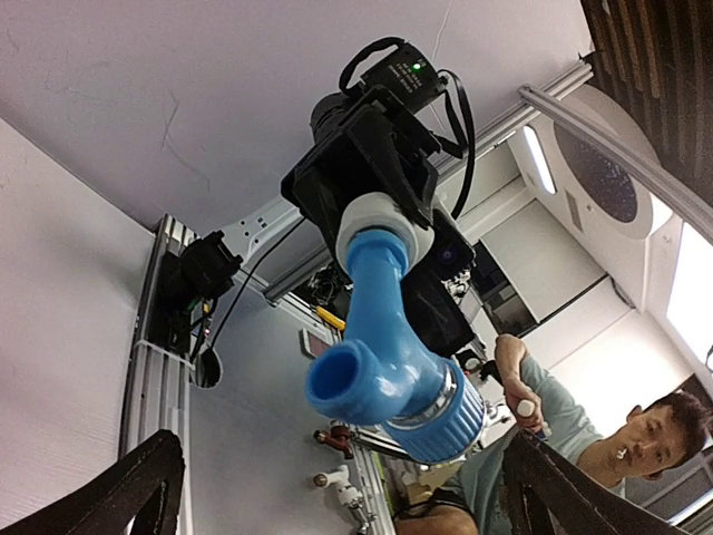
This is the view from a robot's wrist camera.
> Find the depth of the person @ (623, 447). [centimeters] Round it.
approximately 65 centimeters
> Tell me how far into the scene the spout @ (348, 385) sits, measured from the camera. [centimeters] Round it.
approximately 9 centimeters
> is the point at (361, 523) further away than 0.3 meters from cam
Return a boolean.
true
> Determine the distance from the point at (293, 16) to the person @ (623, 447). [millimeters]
approximately 1111 millimeters
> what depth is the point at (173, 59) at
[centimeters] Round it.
approximately 50 centimeters
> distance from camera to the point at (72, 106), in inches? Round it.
approximately 19 inches
